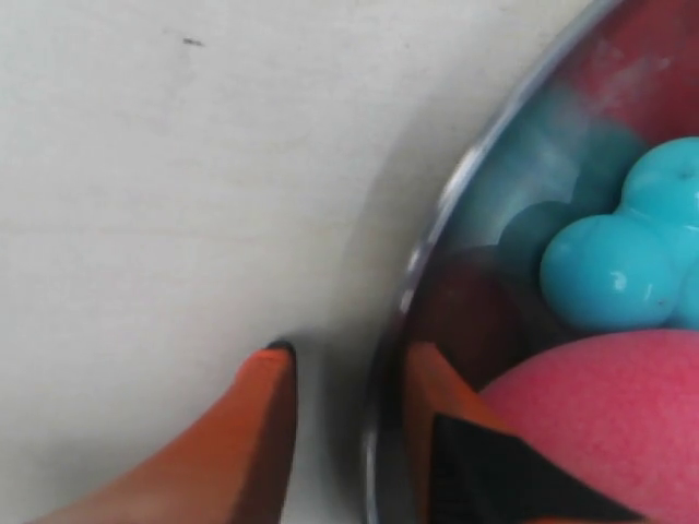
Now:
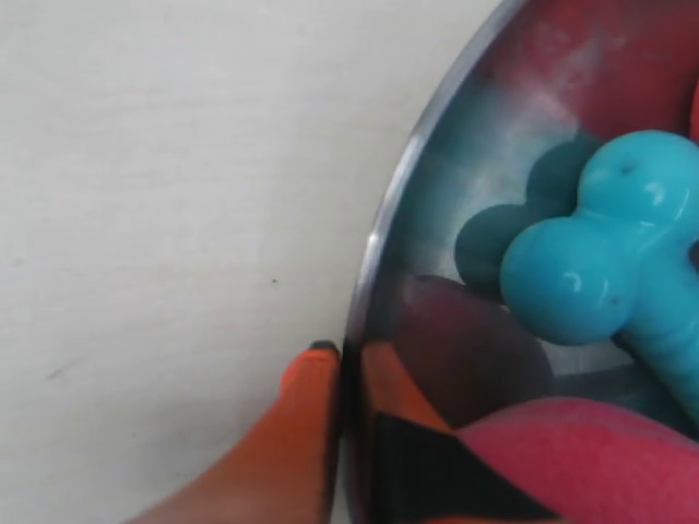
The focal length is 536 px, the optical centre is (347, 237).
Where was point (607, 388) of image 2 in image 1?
out of view
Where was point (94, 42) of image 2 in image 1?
out of view
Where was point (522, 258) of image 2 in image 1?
moved
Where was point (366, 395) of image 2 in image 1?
on the gripper
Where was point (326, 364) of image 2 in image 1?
on the gripper
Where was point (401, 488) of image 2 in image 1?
on the gripper
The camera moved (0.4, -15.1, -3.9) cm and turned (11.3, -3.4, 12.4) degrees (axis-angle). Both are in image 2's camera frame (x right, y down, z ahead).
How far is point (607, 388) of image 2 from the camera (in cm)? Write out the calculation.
Match in image 1: out of view, so can't triangulate
Depth ≈ 14.3 cm
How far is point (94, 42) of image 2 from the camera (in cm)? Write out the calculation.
Match in image 1: out of view, so can't triangulate
Depth ≈ 14.1 cm
